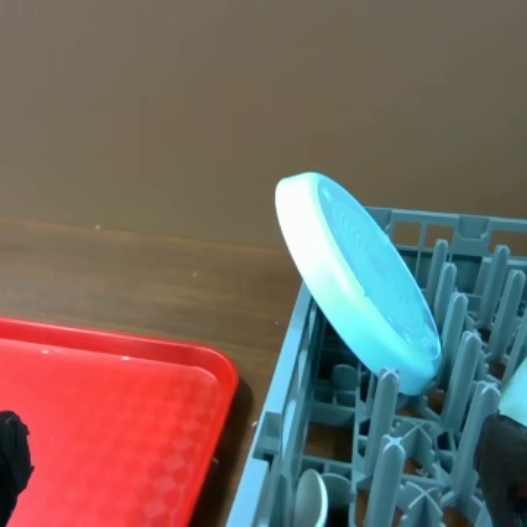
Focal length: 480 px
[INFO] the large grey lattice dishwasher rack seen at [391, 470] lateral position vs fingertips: 0.064 m to the right
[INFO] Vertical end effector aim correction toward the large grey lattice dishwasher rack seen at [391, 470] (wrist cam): down
